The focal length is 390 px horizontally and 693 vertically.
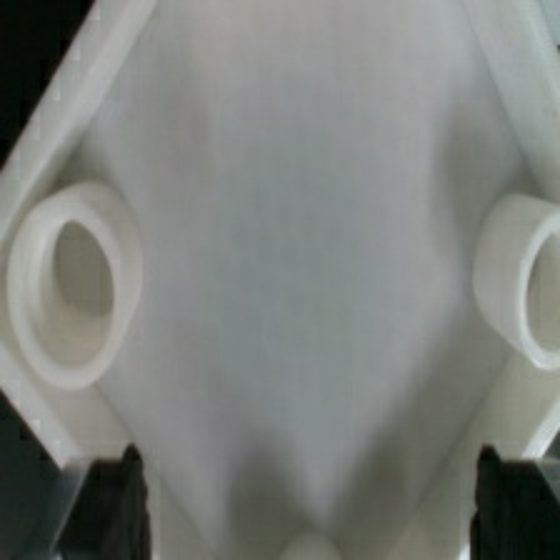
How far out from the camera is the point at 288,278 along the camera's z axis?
0.509 feet

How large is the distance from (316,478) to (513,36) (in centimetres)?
12.0

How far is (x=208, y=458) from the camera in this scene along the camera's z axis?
6.28 inches

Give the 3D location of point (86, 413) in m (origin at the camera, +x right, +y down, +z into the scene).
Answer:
(-0.069, 0.027, 0.138)

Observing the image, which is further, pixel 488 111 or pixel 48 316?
pixel 488 111

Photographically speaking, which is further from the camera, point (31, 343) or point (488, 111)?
point (488, 111)

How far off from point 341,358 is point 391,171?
1.84 inches

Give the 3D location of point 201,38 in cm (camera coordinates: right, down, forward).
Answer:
(-2.9, -4.7, 14.0)

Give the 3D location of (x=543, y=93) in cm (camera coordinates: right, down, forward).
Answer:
(9.0, -3.5, 13.7)

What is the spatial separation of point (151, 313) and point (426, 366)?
113 millimetres

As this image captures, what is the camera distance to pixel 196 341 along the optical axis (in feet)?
0.502

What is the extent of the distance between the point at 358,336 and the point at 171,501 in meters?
0.084

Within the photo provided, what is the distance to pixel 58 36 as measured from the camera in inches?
5.28

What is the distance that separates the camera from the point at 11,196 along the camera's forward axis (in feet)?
0.387

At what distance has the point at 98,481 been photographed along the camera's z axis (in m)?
0.074

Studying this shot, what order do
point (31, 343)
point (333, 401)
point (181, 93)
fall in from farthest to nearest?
1. point (333, 401)
2. point (181, 93)
3. point (31, 343)

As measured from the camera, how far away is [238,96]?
14.4 centimetres

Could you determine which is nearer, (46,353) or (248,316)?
(46,353)

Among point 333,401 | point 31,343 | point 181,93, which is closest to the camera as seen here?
point 31,343

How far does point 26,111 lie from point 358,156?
11.9 cm

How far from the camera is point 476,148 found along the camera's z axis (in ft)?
0.522

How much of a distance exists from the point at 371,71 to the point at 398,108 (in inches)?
0.54

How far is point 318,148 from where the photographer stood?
15.1 centimetres
